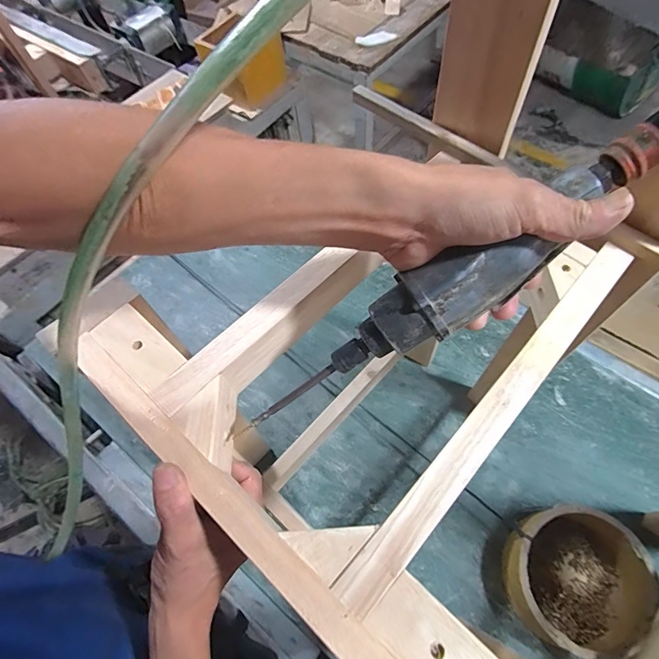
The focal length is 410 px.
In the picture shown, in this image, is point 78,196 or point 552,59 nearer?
point 78,196

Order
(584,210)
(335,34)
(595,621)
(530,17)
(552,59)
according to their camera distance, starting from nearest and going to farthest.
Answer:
(584,210) < (530,17) < (595,621) < (335,34) < (552,59)

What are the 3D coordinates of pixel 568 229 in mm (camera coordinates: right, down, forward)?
(138, -57, 232)

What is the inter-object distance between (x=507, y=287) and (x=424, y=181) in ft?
0.310

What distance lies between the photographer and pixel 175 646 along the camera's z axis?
0.293 meters

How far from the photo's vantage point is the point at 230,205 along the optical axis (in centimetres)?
24.0

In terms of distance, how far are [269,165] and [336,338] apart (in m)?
0.756

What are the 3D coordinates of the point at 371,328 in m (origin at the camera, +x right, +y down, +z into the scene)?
(0.030, 0.000, 0.289)

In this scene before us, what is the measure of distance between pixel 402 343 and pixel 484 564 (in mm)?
659

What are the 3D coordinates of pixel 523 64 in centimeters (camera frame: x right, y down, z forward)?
(17.0, -23.0, 35.9)

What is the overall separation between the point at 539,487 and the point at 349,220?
0.754 m

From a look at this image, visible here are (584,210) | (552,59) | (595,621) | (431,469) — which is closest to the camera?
(584,210)

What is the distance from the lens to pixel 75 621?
0.300 m

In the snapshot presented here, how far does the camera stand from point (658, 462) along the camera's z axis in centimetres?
76.9

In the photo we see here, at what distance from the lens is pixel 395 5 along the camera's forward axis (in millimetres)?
1445

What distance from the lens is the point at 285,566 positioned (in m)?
0.260

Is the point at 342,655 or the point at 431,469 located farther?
the point at 431,469

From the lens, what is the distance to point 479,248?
0.256m

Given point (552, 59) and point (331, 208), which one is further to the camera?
point (552, 59)

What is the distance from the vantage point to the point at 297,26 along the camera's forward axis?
145.1 centimetres

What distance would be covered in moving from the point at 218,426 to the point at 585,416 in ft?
2.669

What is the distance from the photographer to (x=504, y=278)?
0.259 m

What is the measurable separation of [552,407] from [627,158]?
28.39 inches
